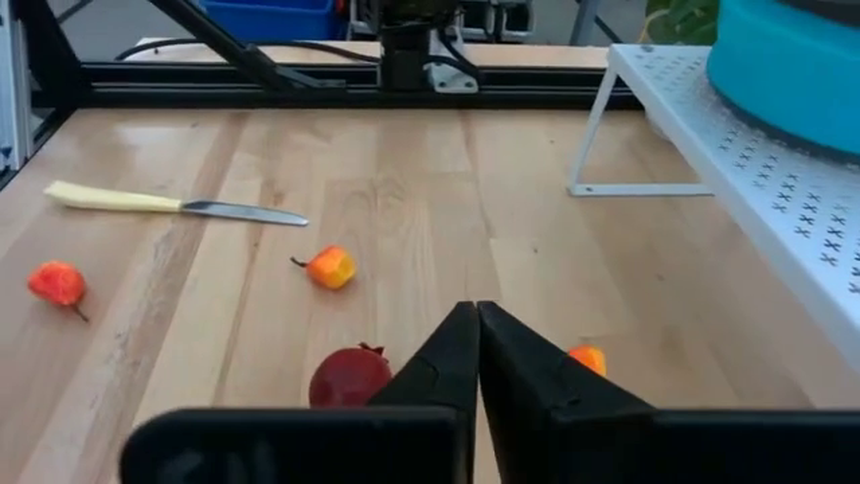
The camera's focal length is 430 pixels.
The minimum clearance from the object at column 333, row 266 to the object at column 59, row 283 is 14.3 centimetres.
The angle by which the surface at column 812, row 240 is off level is 1 deg.
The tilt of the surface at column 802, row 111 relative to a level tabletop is 80 deg.
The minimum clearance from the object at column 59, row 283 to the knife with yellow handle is 7.8 centimetres.
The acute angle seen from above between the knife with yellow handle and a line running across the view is 3 deg.
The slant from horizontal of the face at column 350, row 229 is 0 deg.
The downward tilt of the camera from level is 46 deg.
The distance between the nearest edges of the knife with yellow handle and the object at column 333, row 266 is 5.7 centimetres.
